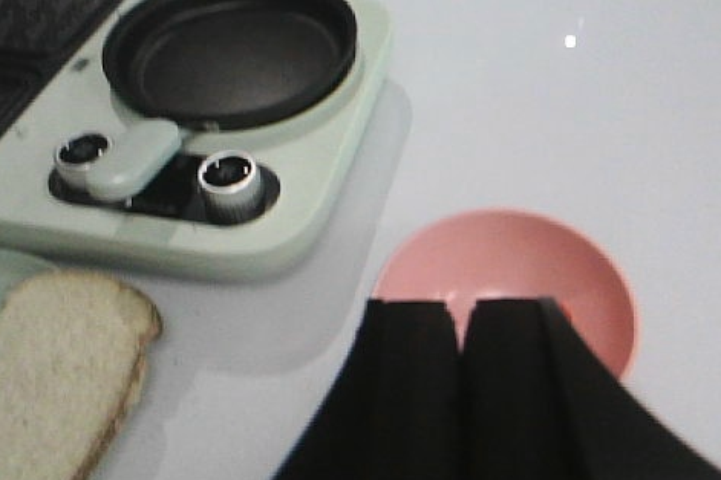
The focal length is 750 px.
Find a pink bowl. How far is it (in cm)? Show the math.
Pixel: (470, 257)
Opposite edges: (393, 255), (634, 307)
Span in pixels = sqrt((634 - 393)^2 + (307 - 255)^2) = 247 px
Real span: about 12.8 cm
Depth = focal length * real span / span in pixels = 750 * 12.8 / 247 = 38.9 cm
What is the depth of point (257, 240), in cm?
41.1
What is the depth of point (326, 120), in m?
0.47
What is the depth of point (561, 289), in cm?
42.6
